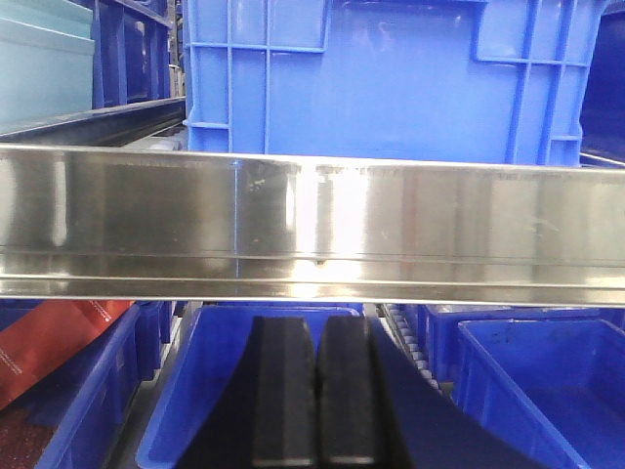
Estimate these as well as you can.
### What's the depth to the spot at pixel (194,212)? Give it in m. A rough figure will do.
0.30m.

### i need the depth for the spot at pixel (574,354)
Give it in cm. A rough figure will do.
98cm.

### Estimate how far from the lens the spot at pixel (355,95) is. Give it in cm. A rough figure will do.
36cm.

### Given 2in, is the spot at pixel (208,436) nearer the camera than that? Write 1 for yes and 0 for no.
0

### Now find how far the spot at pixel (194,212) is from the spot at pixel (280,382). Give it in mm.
230mm.

